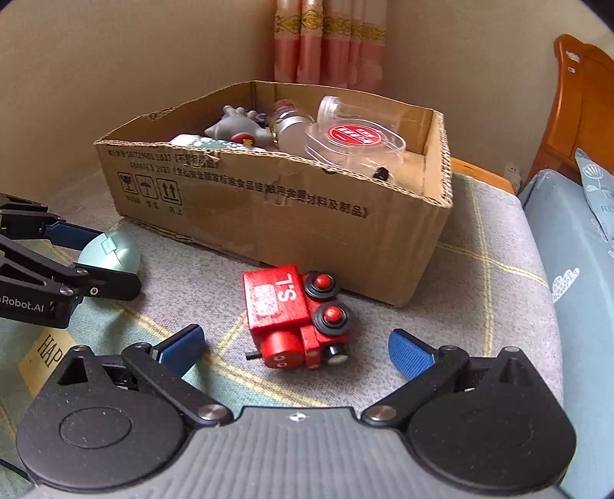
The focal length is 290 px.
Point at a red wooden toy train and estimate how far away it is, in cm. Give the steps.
Pixel: (297, 323)
Opposite edges: (248, 318), (352, 315)
Apparent span = √((352 - 248)² + (318 - 315)²) = 104 px
True span ≈ 4.9 cm
Depth = focal length × true span / apparent span = 290 × 4.9 / 104 = 13.7 cm
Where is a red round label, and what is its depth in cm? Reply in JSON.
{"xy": [344, 134], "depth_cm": 21.3}
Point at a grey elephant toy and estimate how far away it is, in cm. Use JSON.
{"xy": [237, 125], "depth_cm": 22.2}
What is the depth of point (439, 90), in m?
0.935
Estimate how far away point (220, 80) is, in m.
0.494
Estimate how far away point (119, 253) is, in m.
0.167
